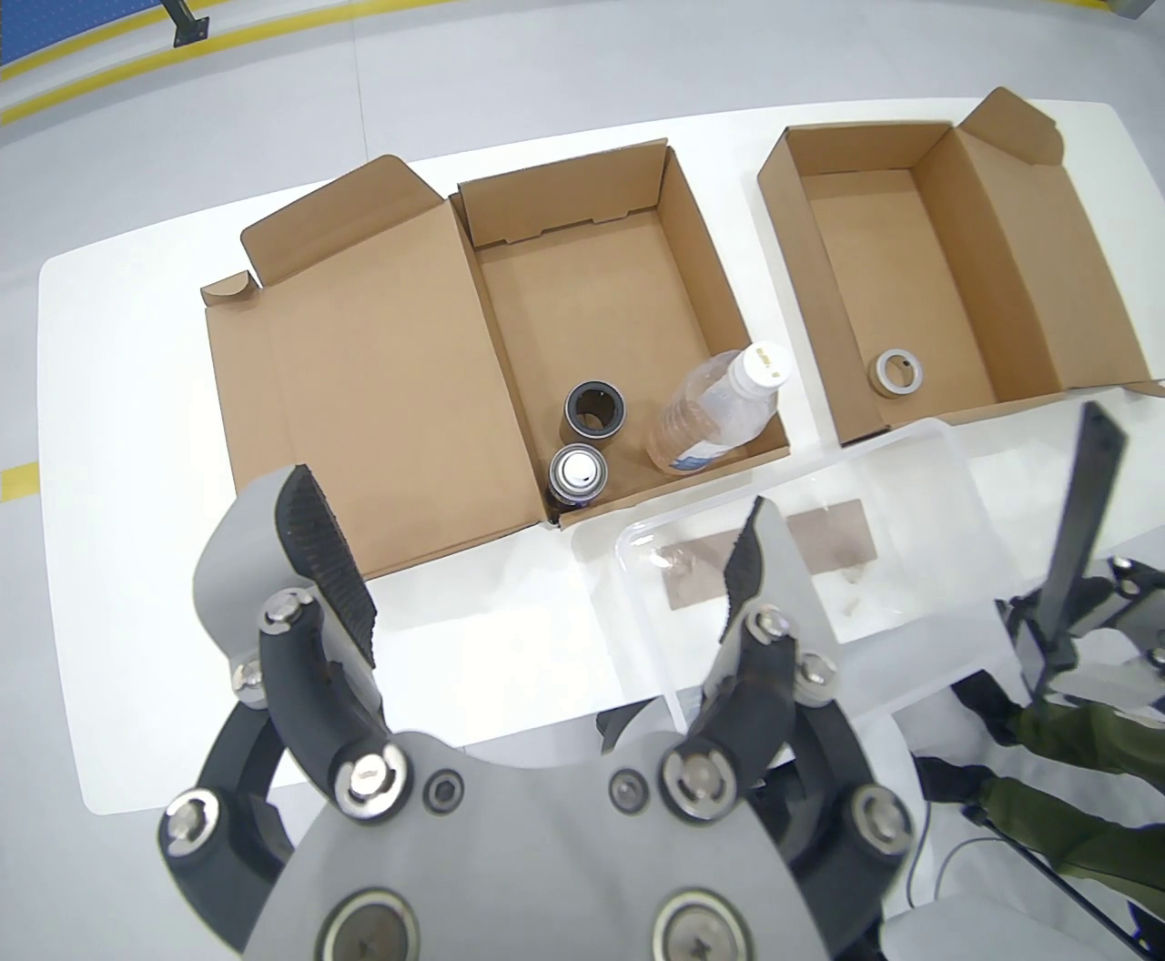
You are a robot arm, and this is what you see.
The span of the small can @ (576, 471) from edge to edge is 5 cm.
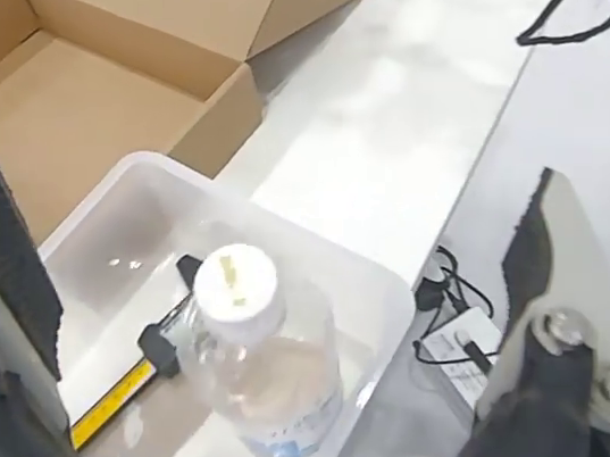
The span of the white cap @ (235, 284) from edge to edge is 3 cm.
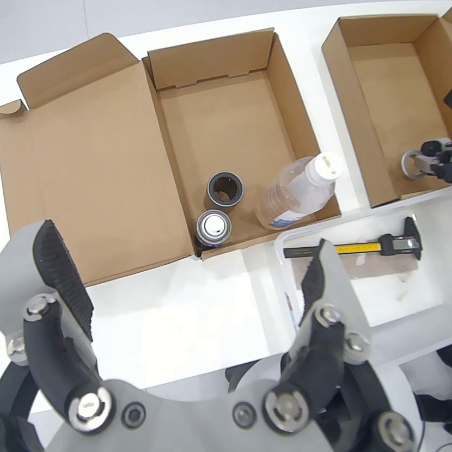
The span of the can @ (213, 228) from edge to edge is 5 cm.
